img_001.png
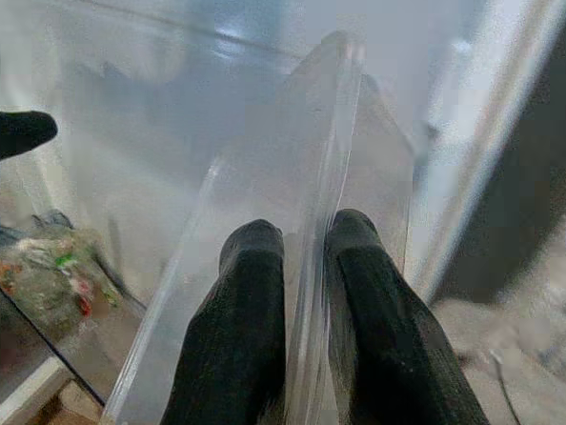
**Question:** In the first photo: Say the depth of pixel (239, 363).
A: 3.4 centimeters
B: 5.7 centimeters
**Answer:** B

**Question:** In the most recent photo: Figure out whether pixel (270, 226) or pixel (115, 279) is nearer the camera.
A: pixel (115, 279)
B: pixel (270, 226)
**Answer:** B

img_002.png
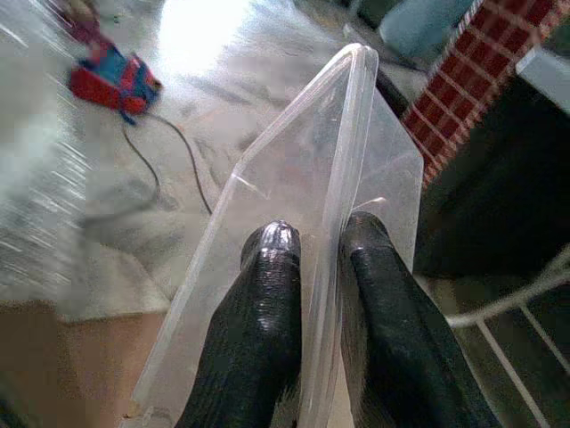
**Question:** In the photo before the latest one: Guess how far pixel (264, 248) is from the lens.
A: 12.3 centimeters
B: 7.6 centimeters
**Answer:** B

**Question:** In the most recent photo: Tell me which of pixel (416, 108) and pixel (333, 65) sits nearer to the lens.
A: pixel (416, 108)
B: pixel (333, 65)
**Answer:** B

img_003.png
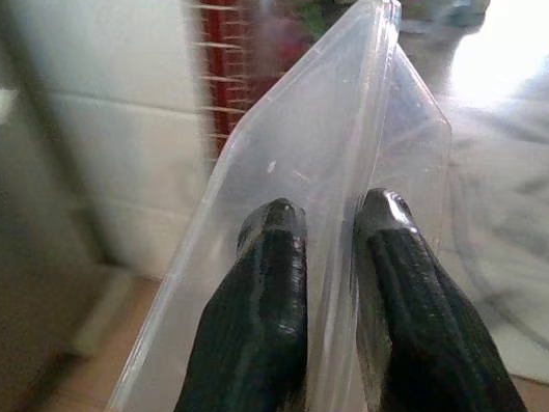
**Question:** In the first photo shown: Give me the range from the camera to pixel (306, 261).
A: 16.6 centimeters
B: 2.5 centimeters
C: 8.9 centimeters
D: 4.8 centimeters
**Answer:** C

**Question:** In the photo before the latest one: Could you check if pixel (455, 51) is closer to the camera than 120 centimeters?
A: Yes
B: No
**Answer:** A

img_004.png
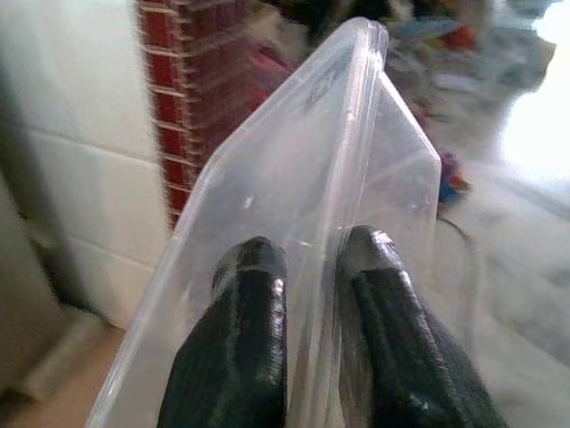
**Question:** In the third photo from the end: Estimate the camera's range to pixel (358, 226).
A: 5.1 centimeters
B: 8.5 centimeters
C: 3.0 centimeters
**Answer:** B

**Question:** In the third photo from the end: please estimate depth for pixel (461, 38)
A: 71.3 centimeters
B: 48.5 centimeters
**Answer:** A

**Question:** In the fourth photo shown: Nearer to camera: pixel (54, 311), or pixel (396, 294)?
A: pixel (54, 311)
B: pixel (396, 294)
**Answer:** B

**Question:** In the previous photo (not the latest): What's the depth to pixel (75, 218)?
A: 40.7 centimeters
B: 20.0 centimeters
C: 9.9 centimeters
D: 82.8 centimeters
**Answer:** D

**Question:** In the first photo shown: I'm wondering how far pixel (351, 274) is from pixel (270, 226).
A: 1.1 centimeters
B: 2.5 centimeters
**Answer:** B

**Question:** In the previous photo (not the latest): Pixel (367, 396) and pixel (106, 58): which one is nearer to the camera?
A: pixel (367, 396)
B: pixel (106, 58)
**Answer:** A

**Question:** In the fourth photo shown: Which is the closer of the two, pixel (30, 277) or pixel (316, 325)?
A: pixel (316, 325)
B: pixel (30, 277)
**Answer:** A

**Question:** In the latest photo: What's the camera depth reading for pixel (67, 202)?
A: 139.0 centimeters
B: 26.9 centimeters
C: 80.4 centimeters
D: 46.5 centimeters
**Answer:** C

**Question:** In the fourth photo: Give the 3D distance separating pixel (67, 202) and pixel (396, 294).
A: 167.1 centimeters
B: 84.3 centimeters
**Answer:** B

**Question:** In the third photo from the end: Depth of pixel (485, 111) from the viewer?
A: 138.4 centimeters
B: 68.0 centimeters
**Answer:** B

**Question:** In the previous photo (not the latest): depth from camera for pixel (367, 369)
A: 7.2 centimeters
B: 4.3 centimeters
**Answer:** A

